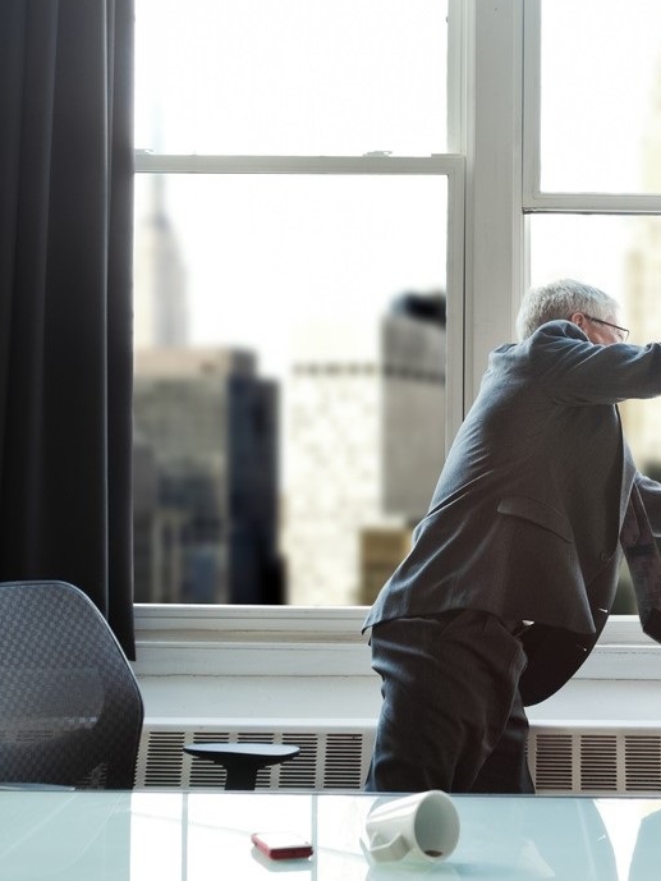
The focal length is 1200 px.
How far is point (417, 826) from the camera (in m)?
1.414
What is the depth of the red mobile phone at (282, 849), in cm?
145.8
